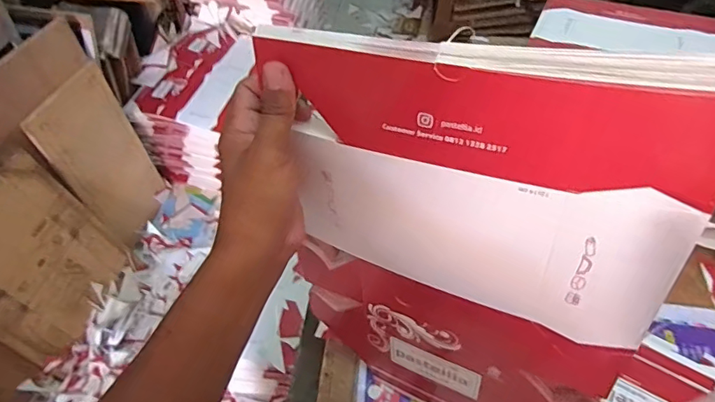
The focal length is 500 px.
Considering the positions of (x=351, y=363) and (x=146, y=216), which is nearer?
(x=351, y=363)

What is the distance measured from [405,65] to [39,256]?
1319mm

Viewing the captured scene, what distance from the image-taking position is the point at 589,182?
0.28 m

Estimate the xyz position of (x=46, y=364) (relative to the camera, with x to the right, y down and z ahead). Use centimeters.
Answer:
(-80.8, 42.5, 122.2)

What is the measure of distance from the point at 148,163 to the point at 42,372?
71.6cm

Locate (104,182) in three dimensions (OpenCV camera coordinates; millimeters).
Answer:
(-784, -56, 1472)

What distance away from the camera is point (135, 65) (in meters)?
1.75

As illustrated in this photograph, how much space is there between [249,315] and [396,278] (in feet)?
0.46

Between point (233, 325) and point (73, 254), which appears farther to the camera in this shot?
point (73, 254)

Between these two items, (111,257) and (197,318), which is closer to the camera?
(197,318)

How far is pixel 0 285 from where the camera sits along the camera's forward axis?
115.3cm

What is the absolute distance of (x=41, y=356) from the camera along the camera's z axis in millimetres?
1213

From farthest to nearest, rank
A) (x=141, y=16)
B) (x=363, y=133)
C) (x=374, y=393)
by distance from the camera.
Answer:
(x=141, y=16)
(x=374, y=393)
(x=363, y=133)

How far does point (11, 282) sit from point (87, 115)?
506 mm

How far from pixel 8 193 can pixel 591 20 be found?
1352 mm

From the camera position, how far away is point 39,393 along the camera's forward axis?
3.945 ft

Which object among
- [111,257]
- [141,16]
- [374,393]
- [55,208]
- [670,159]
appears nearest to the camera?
[670,159]

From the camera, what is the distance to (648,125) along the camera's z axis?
255mm

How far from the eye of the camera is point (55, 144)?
1.29m

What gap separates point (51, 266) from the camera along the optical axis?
127.2 centimetres

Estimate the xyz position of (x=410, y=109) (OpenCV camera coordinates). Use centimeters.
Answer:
(3.0, -5.4, 29.6)

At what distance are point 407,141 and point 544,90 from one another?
84mm

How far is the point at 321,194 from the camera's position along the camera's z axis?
38.2cm
